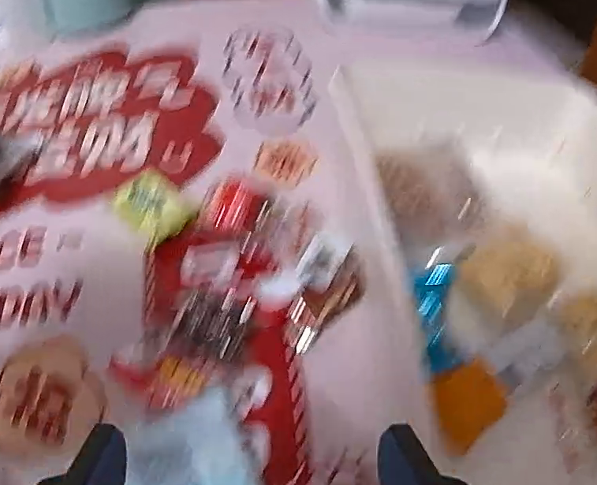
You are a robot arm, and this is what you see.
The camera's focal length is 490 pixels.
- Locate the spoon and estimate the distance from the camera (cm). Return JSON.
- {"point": null, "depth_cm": null}
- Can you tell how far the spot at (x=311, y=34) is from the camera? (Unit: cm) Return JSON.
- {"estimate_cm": 57.0}
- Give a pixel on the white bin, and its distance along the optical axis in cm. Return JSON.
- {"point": [525, 117], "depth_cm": 39.3}
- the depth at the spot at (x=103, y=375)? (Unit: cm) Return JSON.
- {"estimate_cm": 27.5}
